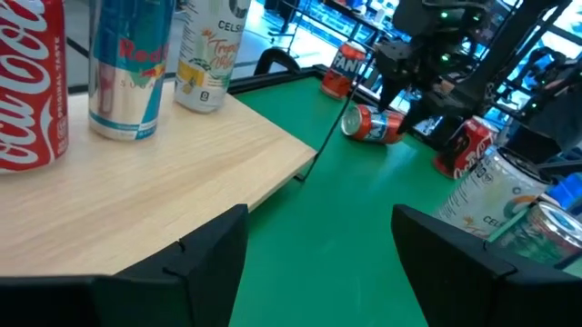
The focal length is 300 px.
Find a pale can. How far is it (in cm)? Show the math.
Location: (215, 16)
Endpoints: (180, 50), (235, 57)
Size in the image = √((235 - 180)² + (57 - 50)²) = 55 px
Real size ≈ 5.3 cm
Depth = focal length × real size / size in the image = 300 × 5.3 / 55 = 28.9 cm
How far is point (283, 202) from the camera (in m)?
0.355
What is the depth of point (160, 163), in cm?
24.9
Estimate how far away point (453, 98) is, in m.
0.636
